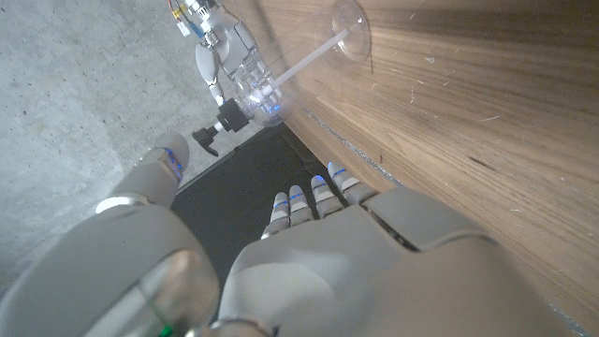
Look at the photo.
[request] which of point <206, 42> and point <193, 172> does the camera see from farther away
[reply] It would be point <193, 172>.
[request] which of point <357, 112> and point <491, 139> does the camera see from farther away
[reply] It would be point <357, 112>.
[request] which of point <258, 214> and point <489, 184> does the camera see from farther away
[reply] It would be point <258, 214>.
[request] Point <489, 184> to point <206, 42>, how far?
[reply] Best guess: 18.5 in.
